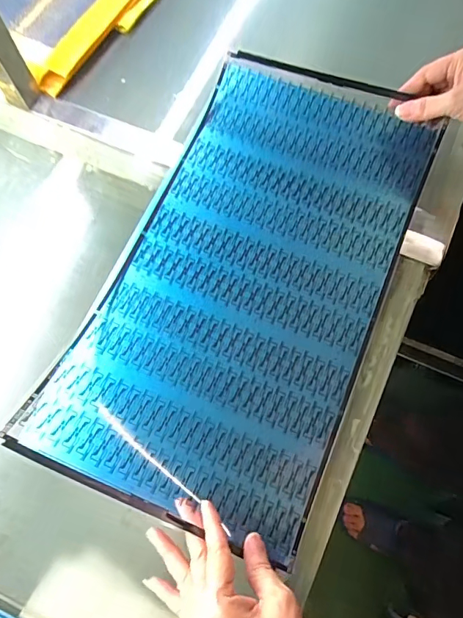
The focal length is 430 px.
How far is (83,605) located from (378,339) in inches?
14.31

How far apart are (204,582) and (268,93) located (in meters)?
0.502

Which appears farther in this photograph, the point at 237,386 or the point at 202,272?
the point at 202,272

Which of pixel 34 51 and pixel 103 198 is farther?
pixel 34 51

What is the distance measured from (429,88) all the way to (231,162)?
0.225 m

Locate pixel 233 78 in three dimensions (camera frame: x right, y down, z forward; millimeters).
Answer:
(4, -267, 527)

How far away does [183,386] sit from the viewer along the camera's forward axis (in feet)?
1.308

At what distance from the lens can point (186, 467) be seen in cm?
36.2

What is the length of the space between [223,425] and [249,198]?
249 mm

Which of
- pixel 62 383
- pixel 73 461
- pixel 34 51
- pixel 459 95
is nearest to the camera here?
pixel 73 461

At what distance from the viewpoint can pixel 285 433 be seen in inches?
15.11

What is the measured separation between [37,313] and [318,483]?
0.320 m

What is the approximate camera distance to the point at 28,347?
0.429 metres

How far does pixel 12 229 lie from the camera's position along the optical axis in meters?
0.473

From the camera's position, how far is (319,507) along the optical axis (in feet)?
1.190

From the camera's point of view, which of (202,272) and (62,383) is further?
(202,272)

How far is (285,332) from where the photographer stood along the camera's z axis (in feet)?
1.379

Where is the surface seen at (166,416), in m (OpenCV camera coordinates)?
(-0.059, 0.098, 0.383)

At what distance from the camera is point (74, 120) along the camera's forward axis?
53.4cm

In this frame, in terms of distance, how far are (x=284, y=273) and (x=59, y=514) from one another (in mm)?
317

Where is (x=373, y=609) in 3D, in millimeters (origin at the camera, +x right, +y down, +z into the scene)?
(336, 707, 933)

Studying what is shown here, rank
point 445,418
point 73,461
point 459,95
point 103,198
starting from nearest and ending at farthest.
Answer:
point 73,461 < point 459,95 < point 103,198 < point 445,418

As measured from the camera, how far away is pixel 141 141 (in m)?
0.520
